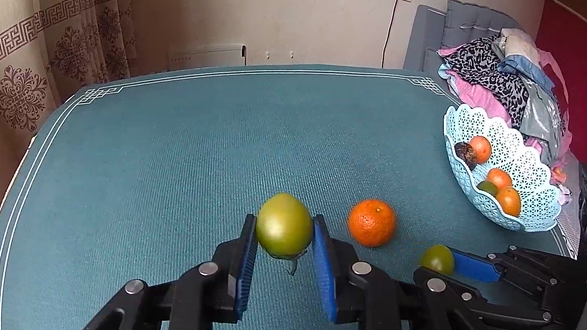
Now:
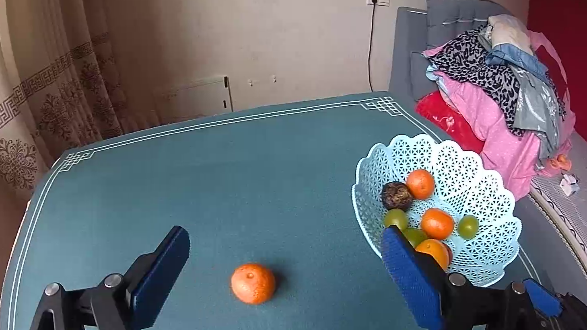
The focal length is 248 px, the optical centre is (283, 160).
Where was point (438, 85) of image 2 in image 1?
[449, 84]
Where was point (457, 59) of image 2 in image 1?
[470, 62]
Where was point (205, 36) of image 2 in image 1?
[229, 2]
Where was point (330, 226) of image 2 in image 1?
[416, 175]
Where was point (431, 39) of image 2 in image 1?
[446, 40]
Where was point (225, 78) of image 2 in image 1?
[243, 47]
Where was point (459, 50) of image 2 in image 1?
[472, 54]
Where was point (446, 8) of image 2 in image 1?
[465, 13]
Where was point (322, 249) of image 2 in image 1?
[415, 194]
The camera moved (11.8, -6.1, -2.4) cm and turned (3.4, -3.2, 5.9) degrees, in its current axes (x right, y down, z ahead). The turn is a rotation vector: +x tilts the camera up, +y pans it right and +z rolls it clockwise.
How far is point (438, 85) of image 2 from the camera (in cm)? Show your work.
Match in image 1: (449, 84)
Lens distortion: too large to triangulate
Depth by eye: about 126.5 cm
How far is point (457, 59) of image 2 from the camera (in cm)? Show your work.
Match in image 1: (470, 62)
Lens distortion: too large to triangulate
Depth by eye: about 113.8 cm
